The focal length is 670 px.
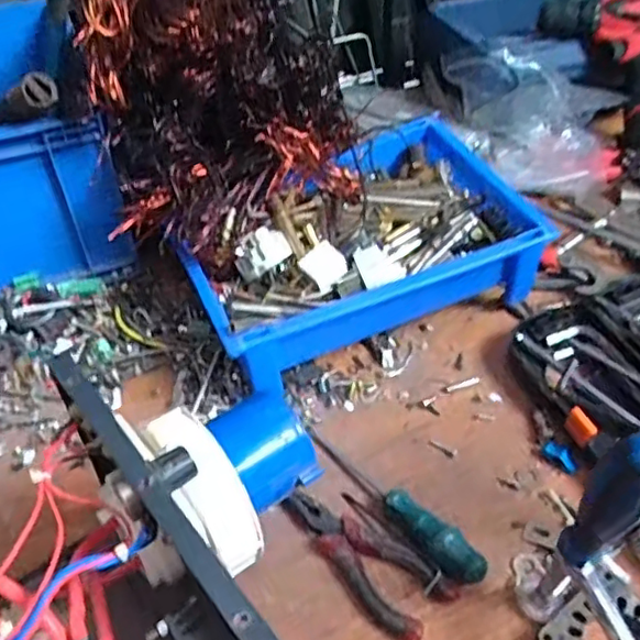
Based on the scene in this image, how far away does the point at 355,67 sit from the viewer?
1.424 meters

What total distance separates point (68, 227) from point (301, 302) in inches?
10.23

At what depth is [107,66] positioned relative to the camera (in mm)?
547

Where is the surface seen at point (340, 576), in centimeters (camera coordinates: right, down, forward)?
(1.4, 18.1, 47.2)

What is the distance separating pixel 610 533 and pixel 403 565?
0.161 m

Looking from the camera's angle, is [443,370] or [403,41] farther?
[403,41]

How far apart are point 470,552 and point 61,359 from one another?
0.298 m

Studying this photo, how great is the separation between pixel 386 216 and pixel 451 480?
24.4 centimetres

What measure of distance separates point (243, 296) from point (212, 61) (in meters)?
0.208

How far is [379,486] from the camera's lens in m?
0.520

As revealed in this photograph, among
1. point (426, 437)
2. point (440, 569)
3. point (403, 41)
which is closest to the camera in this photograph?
point (440, 569)

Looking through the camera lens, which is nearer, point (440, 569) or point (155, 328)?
point (440, 569)

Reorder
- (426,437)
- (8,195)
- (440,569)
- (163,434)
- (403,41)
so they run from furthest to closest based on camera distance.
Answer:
(403,41) > (8,195) > (426,437) > (440,569) > (163,434)

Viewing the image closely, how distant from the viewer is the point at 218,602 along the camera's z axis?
27.1 cm

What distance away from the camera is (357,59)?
1417 mm

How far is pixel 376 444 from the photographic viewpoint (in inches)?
21.78

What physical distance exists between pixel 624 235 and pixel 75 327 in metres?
0.562

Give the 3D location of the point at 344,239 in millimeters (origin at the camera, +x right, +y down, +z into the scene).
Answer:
(22, -73, 605)

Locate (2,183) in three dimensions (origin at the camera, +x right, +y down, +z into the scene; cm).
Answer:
(-28.6, -12.4, 60.3)

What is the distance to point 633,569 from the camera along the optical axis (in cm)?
46.6

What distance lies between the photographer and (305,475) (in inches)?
16.75

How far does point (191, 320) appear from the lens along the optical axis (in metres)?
0.646

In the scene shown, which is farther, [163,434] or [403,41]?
[403,41]
